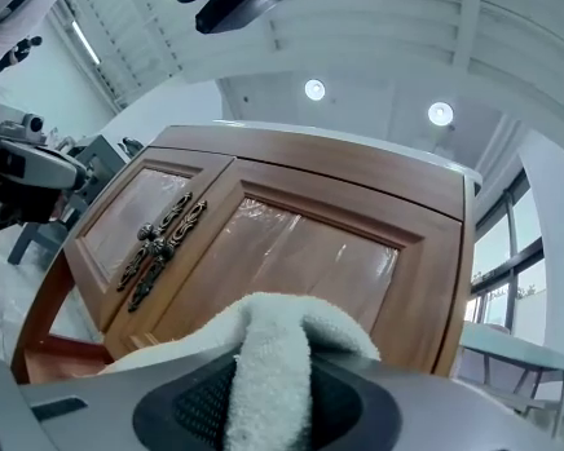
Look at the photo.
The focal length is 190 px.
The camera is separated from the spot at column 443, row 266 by 14 cm.
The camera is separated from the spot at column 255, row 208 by 21 cm.
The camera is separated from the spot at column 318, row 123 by 593 cm.
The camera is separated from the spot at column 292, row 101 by 567 cm.
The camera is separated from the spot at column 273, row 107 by 621 cm.
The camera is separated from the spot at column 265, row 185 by 22 cm.
